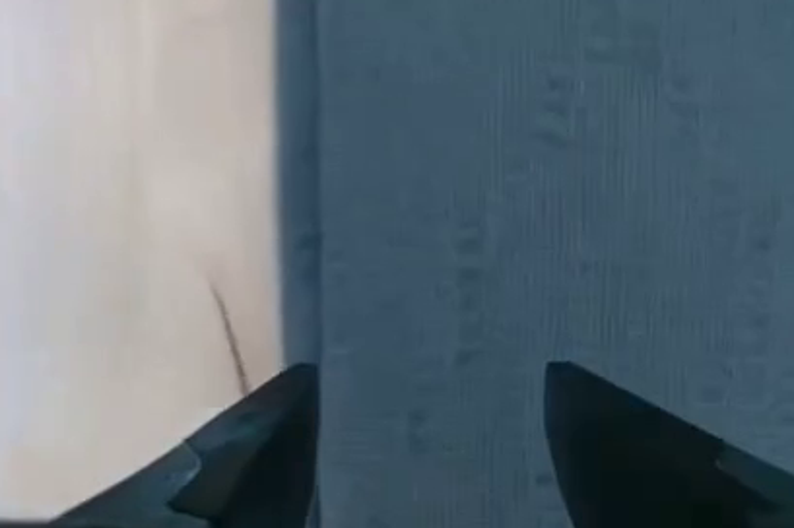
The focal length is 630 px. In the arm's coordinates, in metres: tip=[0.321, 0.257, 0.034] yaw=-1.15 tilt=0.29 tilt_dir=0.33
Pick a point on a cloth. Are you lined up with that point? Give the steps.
Cloth: at (641, 165)
Spot straight below the gripper: (418, 357)
Error right in the image ≈ 0.054 m
Error up in the image ≈ 0.046 m
Image right, in the arm's axes = (cos(yaw), sin(yaw)) = (cos(-1.15), sin(-1.15)) = (0.408, -0.913)
Image up, in the arm's axes = (-sin(yaw), cos(yaw)) = (0.913, 0.408)
Move = error right × image right + error up × image up = 0.054 × (0.408, -0.913) + 0.046 × (0.913, 0.408) = (0.064, -0.031) m
Target = tip + move = (0.321, 0.257) + (0.064, -0.031) = (0.385, 0.226) m
Length of the move = √(0.064² + (-0.031)²) = 0.071 m
Lined up (within 0.02 m)? 0.071 ≥ 0.02, so no
